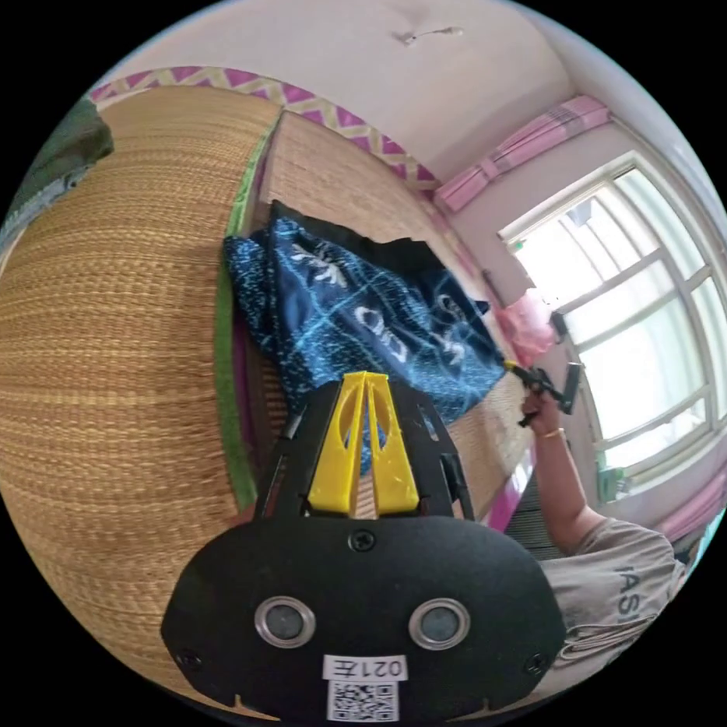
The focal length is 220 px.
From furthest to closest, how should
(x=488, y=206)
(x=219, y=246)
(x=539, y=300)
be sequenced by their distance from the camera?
(x=488, y=206) > (x=539, y=300) > (x=219, y=246)

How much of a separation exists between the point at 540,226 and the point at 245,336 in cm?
263.9

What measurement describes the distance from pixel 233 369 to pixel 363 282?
263mm

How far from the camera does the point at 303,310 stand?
253mm

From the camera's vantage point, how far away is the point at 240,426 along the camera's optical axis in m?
0.198

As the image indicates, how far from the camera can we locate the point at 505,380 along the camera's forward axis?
0.800 m

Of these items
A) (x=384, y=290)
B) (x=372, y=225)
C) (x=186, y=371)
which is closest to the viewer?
(x=186, y=371)

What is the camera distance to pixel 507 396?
75.0 centimetres

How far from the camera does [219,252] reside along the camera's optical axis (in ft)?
0.819

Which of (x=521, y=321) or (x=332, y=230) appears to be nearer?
(x=332, y=230)

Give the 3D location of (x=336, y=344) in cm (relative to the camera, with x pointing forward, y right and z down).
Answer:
(27.5, -3.4, -2.5)

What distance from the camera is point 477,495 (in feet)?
1.269

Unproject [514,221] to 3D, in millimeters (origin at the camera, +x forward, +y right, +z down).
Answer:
(1562, 1453, -1401)

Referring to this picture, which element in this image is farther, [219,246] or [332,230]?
[332,230]

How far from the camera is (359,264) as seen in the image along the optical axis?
382 millimetres

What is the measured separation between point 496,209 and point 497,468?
240.7 cm

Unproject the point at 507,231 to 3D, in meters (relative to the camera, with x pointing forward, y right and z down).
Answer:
(1.659, 1.400, -1.320)

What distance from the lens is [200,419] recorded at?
0.175 m

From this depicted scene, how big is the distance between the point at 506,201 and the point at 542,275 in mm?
838

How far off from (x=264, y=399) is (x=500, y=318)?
153.1 cm

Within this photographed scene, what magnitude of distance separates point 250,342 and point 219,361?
0.045 meters

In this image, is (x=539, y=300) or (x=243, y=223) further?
(x=539, y=300)

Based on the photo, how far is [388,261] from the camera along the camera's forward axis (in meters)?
0.478
